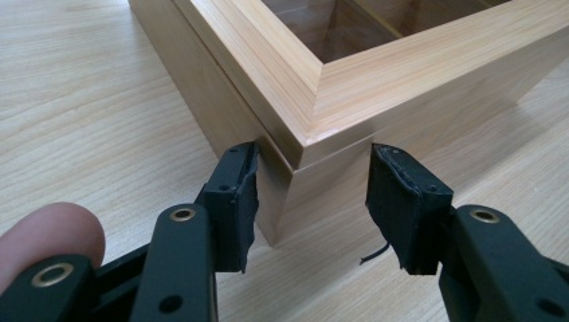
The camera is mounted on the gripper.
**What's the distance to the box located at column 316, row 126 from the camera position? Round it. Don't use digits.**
Eight centimetres

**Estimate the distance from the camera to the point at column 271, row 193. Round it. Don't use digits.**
Ten centimetres

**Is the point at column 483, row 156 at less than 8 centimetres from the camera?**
No

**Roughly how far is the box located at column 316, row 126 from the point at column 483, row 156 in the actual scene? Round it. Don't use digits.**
Eighteen centimetres

